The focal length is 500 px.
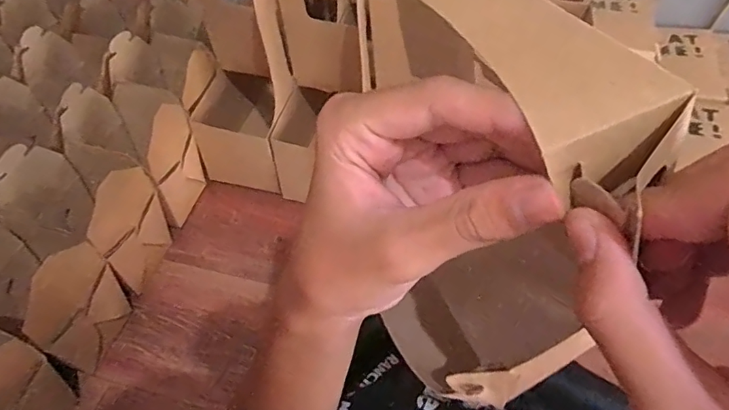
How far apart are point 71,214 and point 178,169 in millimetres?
112

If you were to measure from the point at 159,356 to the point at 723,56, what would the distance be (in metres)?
0.731

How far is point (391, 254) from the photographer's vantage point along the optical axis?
0.162m

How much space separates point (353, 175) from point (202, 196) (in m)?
0.457

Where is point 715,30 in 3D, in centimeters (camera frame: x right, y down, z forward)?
(45.8, -22.8, 65.2)

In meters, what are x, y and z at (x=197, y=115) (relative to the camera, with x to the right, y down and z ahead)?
(-0.189, -0.101, 0.565)

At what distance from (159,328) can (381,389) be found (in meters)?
0.238

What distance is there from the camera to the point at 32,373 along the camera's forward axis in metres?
0.374

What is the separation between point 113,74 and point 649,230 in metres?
0.555

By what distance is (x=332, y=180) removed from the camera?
0.579 ft

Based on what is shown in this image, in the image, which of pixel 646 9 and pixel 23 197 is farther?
pixel 646 9

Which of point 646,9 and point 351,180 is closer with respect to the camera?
point 351,180

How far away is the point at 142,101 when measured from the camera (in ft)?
1.820

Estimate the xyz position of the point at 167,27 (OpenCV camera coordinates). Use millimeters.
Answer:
(-249, -224, 630)

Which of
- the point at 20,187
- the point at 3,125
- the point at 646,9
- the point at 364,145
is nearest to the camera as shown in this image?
the point at 364,145

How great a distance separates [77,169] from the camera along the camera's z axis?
1.624 ft

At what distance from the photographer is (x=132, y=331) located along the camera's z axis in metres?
0.478

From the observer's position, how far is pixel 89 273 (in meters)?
0.414

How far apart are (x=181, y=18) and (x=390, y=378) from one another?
52.5cm

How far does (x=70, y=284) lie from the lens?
15.57 inches

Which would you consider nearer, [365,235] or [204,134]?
[365,235]

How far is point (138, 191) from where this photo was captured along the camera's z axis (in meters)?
0.463

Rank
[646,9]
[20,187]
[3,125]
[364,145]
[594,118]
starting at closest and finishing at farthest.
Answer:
[594,118], [364,145], [20,187], [3,125], [646,9]
